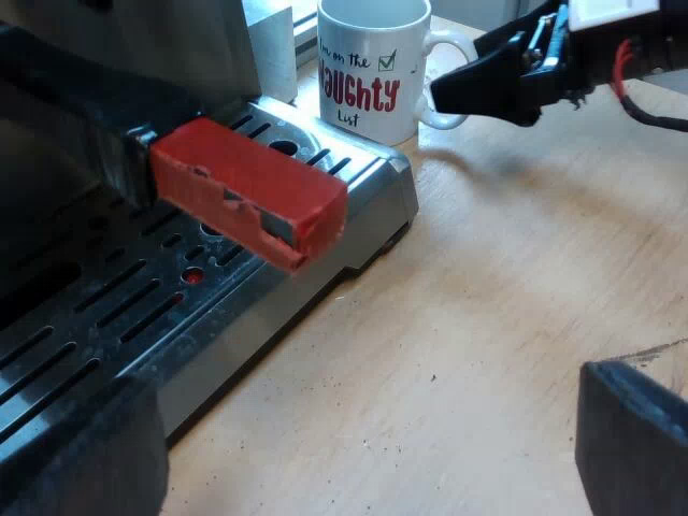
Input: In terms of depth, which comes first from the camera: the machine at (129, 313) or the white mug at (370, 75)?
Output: the machine
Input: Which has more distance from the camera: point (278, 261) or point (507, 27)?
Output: point (507, 27)
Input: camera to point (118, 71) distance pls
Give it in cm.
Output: roughly 17 centimeters
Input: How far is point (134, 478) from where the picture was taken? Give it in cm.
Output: roughly 11 centimeters
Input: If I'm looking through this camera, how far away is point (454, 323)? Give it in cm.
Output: roughly 38 centimeters
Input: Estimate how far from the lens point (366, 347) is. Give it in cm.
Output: roughly 36 centimeters
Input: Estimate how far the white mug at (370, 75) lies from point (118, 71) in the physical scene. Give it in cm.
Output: roughly 31 centimeters
